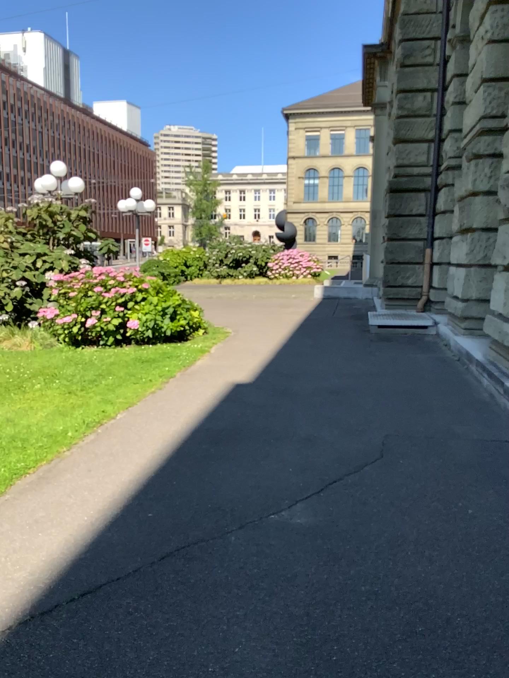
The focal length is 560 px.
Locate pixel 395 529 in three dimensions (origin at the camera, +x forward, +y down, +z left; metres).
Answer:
(3.01, 1.07, -0.77)

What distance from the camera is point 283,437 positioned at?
447 cm

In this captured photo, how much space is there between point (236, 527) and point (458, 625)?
4.03 feet

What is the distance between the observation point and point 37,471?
3748mm

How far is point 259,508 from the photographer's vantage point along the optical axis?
327 centimetres

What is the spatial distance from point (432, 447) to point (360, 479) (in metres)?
0.85

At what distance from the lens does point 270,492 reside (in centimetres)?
348

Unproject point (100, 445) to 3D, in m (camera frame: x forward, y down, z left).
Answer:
(4.22, 0.86, 1.16)

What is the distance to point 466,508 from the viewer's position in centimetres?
325

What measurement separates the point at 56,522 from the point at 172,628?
1.15 metres

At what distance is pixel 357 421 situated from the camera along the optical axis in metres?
4.83

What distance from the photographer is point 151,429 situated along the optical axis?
461 cm

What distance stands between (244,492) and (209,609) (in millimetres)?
1125

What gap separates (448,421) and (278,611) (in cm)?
294

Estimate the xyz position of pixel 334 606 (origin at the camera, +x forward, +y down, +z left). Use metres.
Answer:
(2.38, 1.18, -0.34)

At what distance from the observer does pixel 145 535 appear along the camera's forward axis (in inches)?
117

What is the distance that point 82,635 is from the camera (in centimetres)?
221
